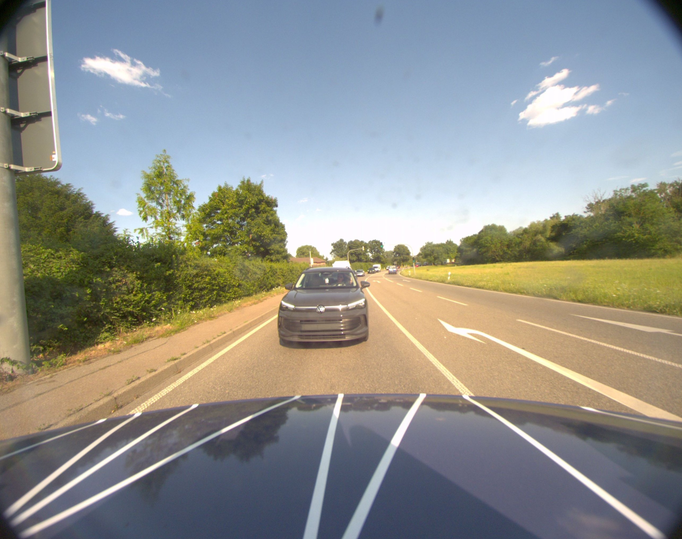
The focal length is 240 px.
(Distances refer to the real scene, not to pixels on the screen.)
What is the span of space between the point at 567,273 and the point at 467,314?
17.8 meters

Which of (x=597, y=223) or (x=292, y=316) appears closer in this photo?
(x=292, y=316)

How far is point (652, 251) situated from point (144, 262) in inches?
2612

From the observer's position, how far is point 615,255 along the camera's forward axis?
158 ft

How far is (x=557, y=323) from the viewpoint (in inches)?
252

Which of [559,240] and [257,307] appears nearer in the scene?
[257,307]

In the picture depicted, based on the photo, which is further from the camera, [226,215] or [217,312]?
[226,215]

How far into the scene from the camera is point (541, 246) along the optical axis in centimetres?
7082

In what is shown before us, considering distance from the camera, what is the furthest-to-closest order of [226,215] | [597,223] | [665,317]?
[597,223] > [226,215] > [665,317]

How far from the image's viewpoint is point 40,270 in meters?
4.75

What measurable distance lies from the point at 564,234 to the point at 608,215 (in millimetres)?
18880

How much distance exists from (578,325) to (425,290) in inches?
433

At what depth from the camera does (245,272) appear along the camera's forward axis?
42.3ft

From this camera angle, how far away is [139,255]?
802 cm

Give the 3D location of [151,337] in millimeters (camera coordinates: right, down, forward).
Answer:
(-4702, 1668, 5962)

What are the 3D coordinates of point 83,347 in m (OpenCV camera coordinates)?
(-5.23, 1.60, 4.90)

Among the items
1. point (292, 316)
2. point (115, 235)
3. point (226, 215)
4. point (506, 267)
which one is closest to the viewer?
point (292, 316)

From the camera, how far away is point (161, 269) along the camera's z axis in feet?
24.4

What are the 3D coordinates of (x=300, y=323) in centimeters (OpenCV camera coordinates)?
(-72, 97, 428)

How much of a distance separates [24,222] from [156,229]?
4616mm

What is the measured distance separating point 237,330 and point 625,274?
23720 millimetres

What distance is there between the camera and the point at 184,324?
6.73 meters

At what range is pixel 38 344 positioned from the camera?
419 centimetres
